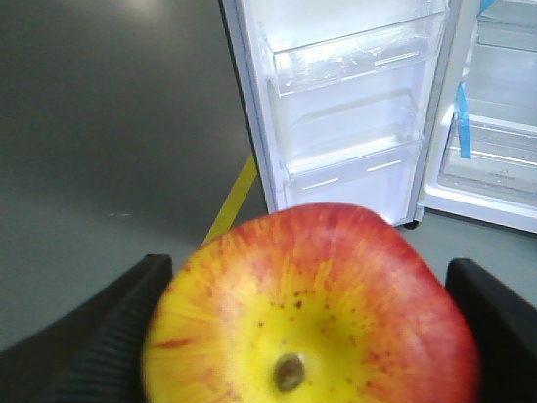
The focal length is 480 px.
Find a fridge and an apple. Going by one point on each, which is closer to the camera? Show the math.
Fridge: at (414, 81), depth ≈ 88.6 cm
Apple: at (307, 316), depth ≈ 9.5 cm
Depths: 9.5 < 88.6
Closer: apple
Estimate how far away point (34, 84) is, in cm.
186.1
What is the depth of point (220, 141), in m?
1.62
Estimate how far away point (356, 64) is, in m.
0.74
